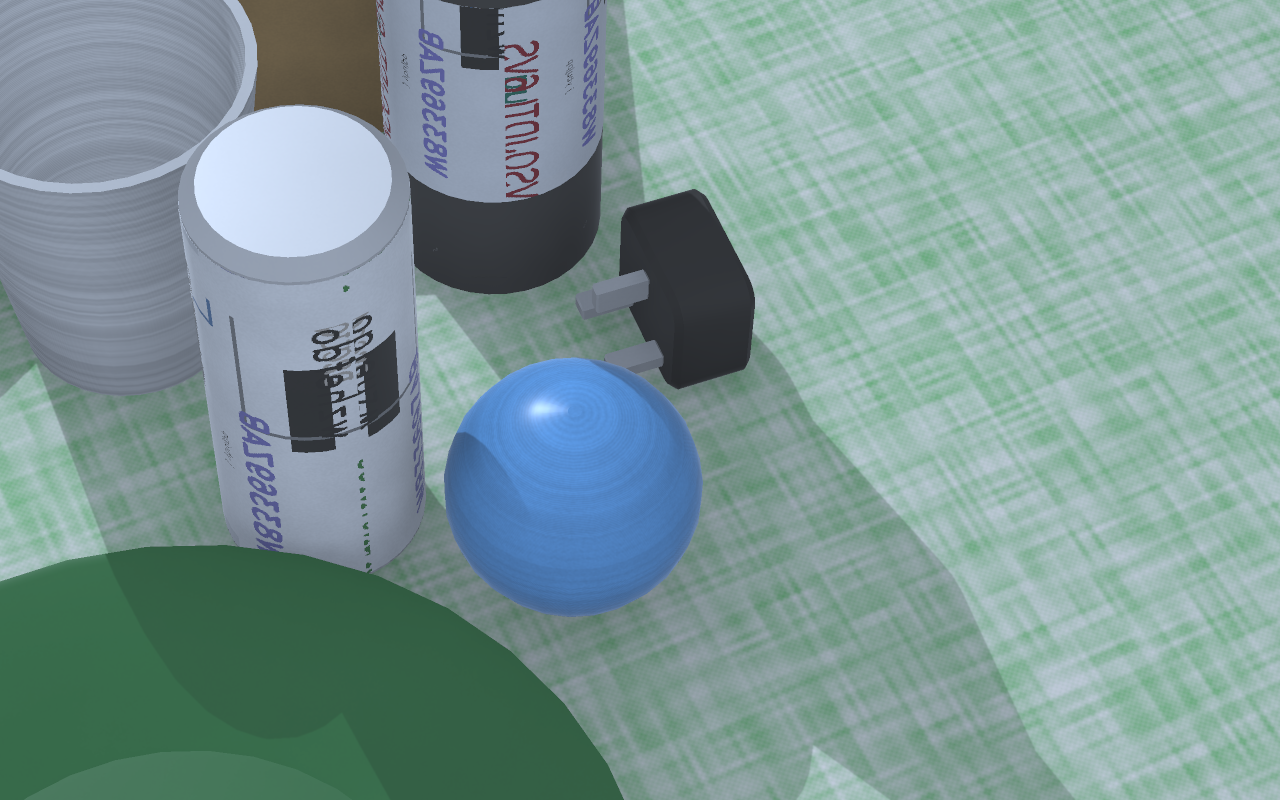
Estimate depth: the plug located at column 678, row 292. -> The camera is 795 mm from the plug located at column 678, row 292.
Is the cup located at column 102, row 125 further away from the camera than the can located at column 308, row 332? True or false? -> True.
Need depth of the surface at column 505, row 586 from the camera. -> Depth: 750 mm.
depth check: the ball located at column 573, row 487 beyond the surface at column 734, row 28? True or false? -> False.
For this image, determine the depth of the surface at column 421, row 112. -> Looks like 788 mm.
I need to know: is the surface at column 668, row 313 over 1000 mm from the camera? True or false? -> False.
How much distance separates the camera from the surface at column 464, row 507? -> 745 mm from the camera.
